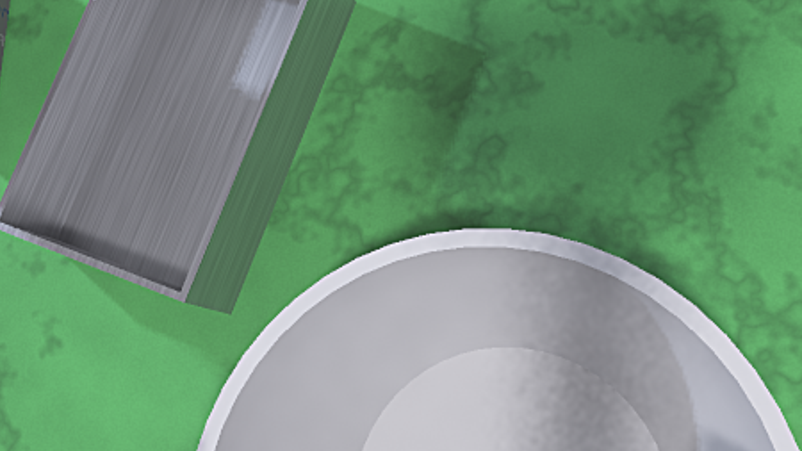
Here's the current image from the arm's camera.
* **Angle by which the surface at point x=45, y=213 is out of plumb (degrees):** 0 deg
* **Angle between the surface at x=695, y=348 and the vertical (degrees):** 10 deg
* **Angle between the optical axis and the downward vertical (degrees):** 20 deg
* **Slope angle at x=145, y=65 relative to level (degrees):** 1 deg
